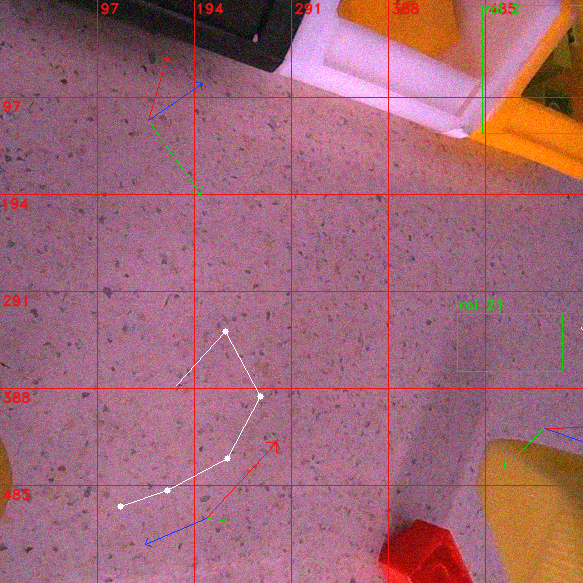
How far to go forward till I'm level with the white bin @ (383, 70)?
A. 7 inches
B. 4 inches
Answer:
A.
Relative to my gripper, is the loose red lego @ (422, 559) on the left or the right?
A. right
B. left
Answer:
A.
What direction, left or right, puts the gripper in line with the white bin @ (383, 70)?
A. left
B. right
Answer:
B.
